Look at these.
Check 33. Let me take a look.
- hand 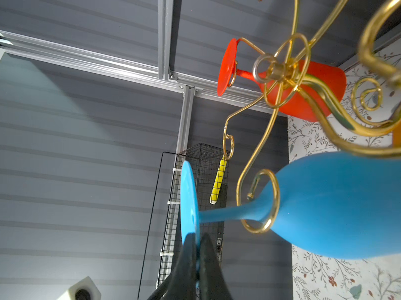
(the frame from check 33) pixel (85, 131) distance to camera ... 49 cm.
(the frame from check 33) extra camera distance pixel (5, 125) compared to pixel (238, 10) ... 10 cm.
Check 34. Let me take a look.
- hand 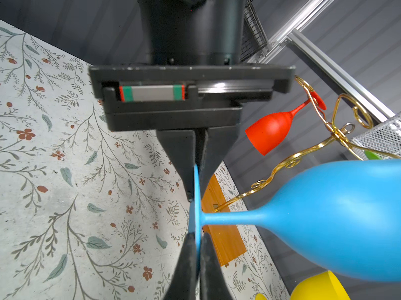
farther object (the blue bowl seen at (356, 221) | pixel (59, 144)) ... Pixel (59, 144).
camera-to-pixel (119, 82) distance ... 7 cm.
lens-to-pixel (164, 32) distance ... 8 cm.
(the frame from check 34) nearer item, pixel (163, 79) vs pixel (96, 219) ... Pixel (163, 79).
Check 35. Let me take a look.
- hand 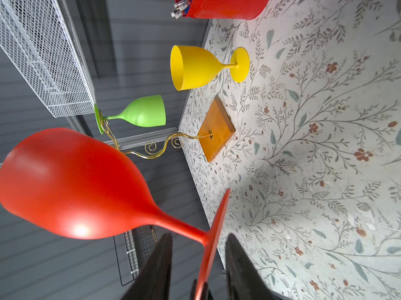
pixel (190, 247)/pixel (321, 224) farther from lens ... Pixel (190, 247).
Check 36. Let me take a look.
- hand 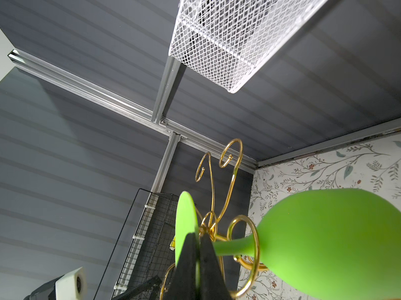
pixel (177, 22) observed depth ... 18 cm.
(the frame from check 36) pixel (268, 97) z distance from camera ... 42 cm.
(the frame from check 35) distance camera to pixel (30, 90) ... 49 cm.
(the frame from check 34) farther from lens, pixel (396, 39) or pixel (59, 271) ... Pixel (396, 39).
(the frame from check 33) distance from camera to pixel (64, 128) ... 48 cm.
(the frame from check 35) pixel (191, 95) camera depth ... 71 cm.
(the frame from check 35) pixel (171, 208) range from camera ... 88 cm.
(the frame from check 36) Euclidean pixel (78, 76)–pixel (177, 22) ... 55 cm.
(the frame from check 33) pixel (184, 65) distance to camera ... 52 cm.
